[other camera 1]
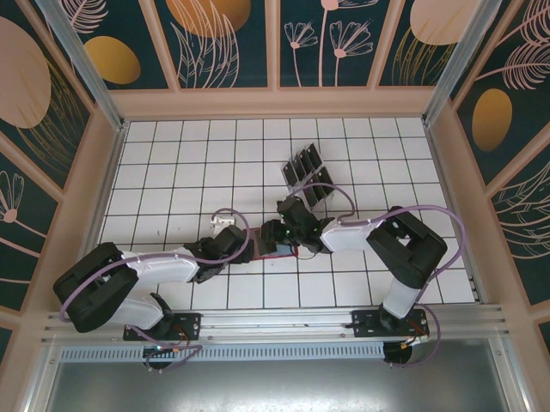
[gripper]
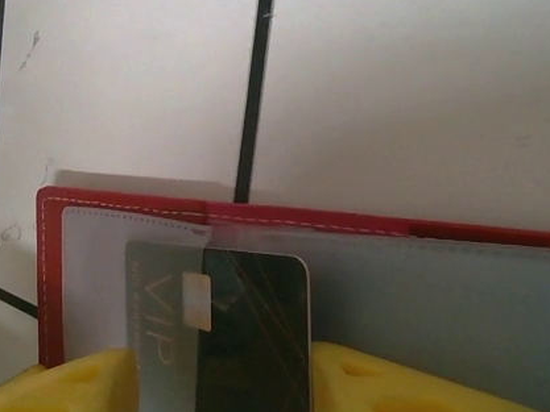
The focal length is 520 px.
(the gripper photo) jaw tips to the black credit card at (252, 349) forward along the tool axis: 0.7 centimeters
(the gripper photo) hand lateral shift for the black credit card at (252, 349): right 0.7 centimeters
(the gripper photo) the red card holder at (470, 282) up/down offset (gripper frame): up 2.0 centimeters
